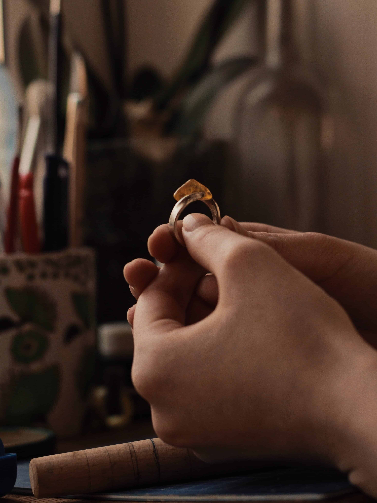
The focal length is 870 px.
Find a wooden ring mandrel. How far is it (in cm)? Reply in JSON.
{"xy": [118, 468], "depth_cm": 41.5}
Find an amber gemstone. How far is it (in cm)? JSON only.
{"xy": [192, 189], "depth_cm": 42.3}
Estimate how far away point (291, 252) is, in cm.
43.0
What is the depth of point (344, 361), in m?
0.350
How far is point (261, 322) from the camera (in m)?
0.360
